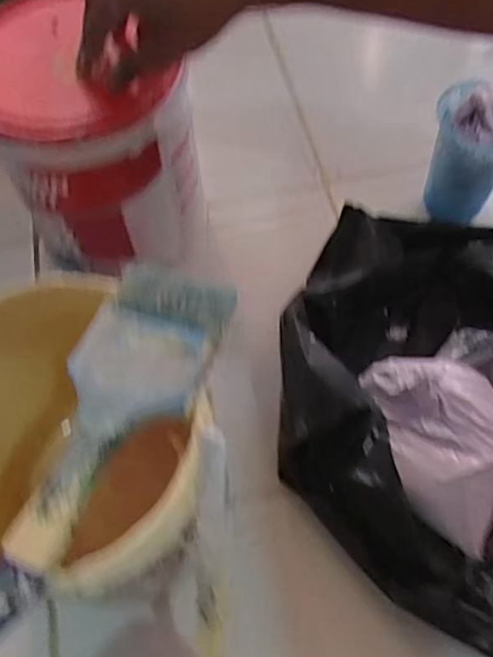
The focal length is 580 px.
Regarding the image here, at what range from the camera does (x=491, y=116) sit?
518 mm

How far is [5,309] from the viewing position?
354 millimetres

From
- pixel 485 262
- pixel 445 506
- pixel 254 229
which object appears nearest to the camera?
pixel 445 506

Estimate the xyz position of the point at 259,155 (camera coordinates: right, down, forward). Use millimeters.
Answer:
(15, -193, 652)

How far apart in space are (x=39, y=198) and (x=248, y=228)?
0.230 meters

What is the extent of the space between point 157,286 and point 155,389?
6.7cm

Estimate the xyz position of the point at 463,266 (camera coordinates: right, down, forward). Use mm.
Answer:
(198, -57, 530)

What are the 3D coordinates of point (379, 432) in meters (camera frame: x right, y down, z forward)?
(0.099, 0.077, 0.427)

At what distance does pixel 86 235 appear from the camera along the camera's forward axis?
0.525 meters

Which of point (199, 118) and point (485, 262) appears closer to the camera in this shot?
point (485, 262)

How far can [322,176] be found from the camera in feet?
2.127

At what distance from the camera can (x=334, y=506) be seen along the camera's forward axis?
0.423m

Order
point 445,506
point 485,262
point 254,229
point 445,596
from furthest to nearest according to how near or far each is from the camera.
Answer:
point 254,229
point 485,262
point 445,506
point 445,596

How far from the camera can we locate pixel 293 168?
0.649m

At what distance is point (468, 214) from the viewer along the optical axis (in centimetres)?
57.0

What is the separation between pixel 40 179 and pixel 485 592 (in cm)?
46.4

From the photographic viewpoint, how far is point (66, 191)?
47.1 cm

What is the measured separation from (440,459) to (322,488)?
10.4 cm

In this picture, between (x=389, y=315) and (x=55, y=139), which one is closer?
(x=55, y=139)

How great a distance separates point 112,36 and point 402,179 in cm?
34.2

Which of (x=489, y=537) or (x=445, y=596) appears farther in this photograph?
(x=489, y=537)

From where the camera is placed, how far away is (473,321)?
0.520 meters

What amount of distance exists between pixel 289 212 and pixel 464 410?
289 millimetres
